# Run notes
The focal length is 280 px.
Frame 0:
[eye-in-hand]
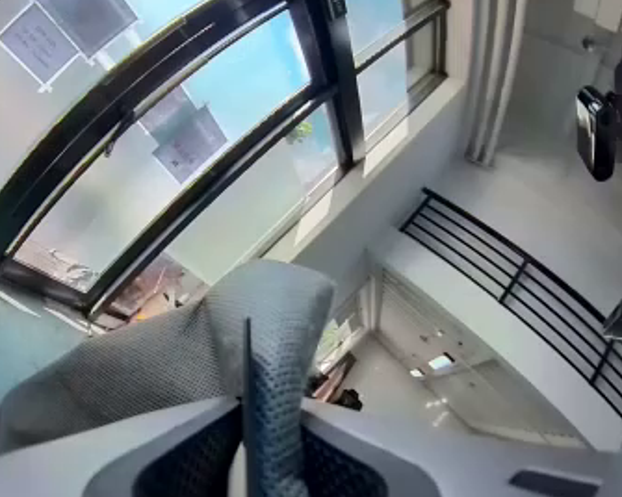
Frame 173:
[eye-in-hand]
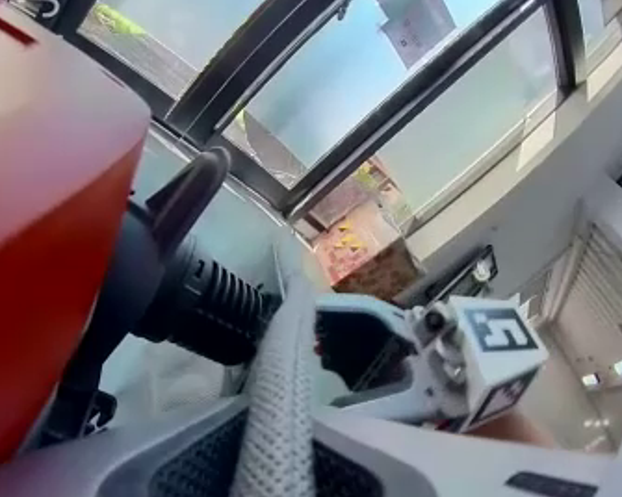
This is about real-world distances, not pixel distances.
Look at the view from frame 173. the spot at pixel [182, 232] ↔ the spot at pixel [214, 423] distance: 72 millimetres
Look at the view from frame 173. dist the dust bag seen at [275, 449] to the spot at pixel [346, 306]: 140 millimetres
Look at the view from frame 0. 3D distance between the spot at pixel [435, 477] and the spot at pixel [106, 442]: 82 millimetres
